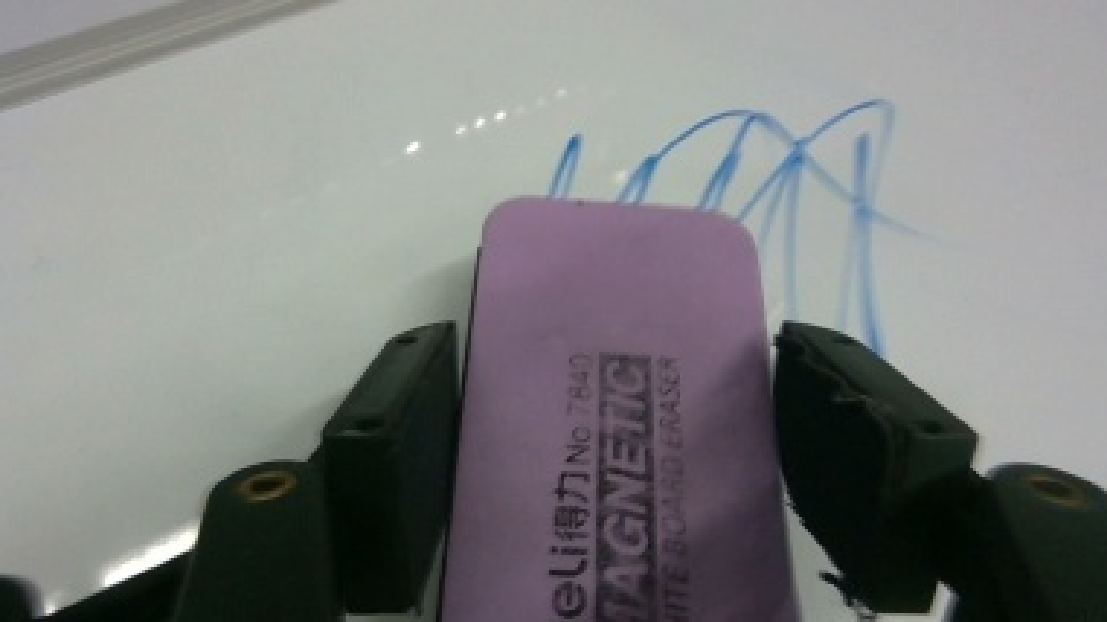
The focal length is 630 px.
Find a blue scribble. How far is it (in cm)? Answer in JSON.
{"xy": [768, 210], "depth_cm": 15.5}
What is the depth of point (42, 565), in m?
0.109
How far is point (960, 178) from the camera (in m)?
0.166
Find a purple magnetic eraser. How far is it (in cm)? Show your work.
Pixel: (620, 576)
Endpoints: (460, 447), (774, 447)
Apparent size = 774 - 460 = 314 px
Real size ≈ 4.2 cm
Depth = focal length · real size / apparent size = 630 · 4.2 / 314 = 8.4 cm
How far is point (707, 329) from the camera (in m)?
0.093
